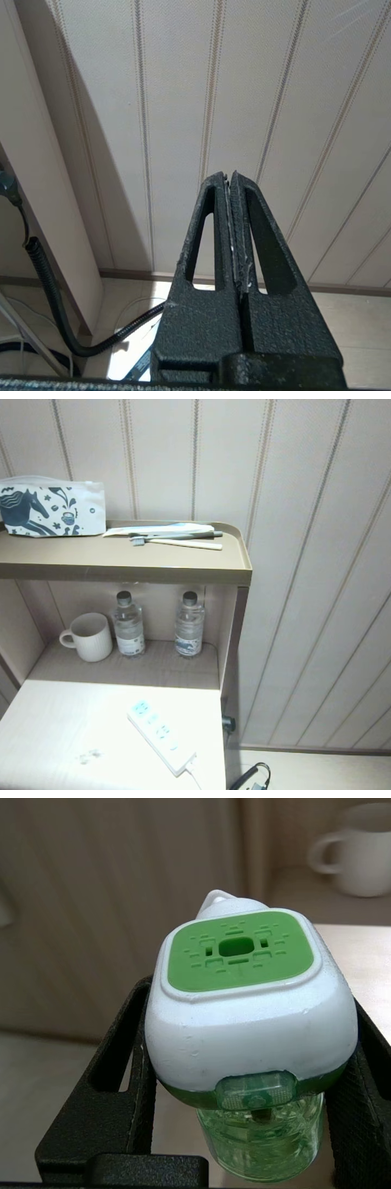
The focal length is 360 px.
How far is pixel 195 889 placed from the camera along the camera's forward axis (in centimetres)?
71.5

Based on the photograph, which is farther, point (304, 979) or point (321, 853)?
point (321, 853)

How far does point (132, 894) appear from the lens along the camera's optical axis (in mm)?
778

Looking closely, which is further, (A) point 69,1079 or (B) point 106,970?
(A) point 69,1079

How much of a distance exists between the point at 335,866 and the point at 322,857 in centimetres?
2.2

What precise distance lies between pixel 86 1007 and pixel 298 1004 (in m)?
1.202

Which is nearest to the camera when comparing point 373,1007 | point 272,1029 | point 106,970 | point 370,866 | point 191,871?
point 272,1029

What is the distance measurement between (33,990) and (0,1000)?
22.8cm

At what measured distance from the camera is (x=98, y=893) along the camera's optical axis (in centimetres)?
80.6

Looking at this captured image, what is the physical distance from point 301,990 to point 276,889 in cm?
51.6

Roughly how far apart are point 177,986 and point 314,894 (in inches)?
19.89

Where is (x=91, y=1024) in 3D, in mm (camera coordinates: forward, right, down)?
(1282, -368, 110)

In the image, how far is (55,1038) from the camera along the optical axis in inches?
57.83

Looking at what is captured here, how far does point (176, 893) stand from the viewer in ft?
2.417

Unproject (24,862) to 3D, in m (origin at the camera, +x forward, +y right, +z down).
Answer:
(0.806, -0.377, -0.289)

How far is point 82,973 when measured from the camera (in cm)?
105.8

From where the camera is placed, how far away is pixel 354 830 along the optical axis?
442mm

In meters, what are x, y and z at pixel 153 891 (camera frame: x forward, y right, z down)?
(0.751, -0.085, -0.211)

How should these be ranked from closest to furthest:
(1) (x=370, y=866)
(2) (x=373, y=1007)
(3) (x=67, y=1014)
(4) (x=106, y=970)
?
(2) (x=373, y=1007)
(1) (x=370, y=866)
(4) (x=106, y=970)
(3) (x=67, y=1014)

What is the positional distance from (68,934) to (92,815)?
359 millimetres

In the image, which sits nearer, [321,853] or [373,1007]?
[373,1007]

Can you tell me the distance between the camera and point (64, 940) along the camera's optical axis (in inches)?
38.16

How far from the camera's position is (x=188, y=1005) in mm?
70
